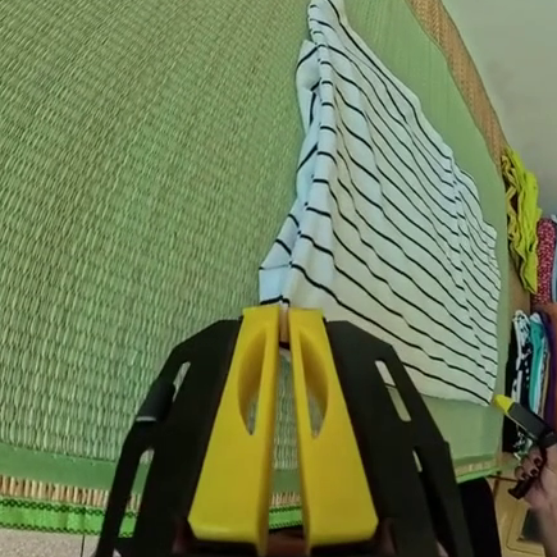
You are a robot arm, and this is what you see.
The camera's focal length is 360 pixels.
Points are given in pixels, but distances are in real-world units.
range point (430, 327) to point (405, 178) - 23.0 centimeters
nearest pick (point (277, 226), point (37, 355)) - point (37, 355)
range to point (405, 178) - 52.4 centimeters
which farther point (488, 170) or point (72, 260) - point (488, 170)
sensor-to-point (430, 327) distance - 52.9 centimeters
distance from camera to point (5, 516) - 14.6 centimeters
